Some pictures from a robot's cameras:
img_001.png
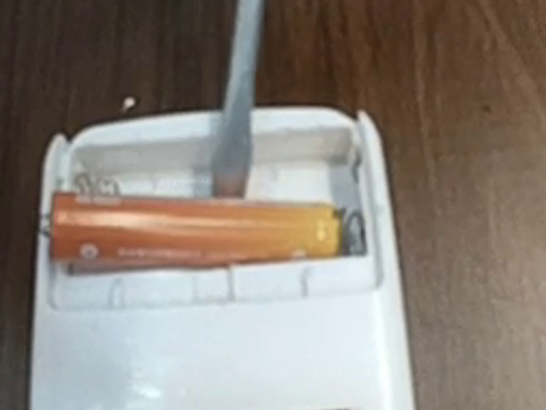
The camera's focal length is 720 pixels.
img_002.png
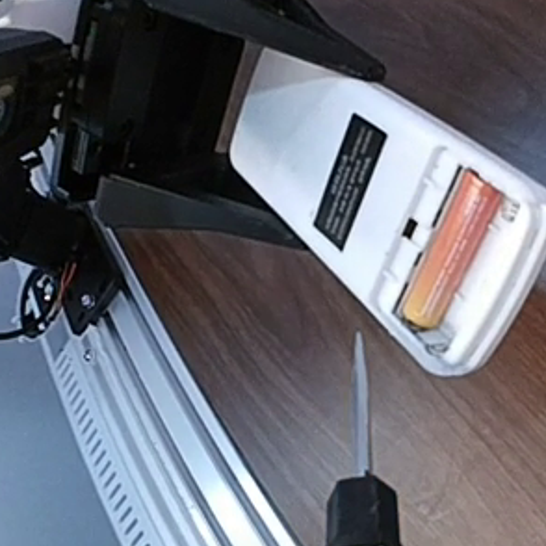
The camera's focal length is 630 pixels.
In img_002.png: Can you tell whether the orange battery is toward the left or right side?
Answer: right
